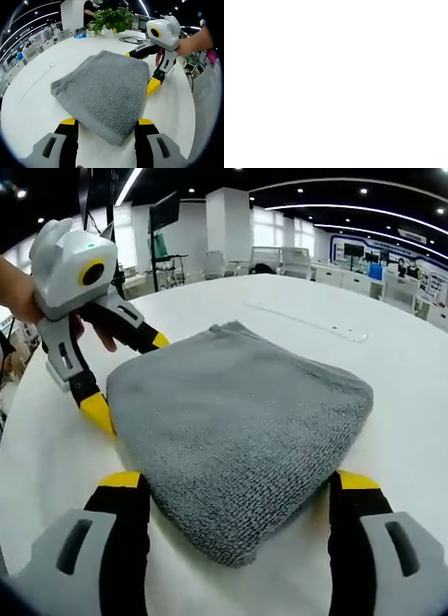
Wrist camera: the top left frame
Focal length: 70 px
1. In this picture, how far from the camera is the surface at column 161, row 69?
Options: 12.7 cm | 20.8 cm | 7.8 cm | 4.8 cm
12.7 cm
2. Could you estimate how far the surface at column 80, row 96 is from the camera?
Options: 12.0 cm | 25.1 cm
12.0 cm
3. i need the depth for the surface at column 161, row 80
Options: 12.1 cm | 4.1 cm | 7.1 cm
12.1 cm
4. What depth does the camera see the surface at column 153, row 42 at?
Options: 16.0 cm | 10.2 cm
16.0 cm
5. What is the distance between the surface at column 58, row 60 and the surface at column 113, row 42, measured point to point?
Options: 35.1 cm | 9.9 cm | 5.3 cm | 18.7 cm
35.1 cm
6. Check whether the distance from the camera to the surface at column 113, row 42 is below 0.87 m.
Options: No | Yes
Yes
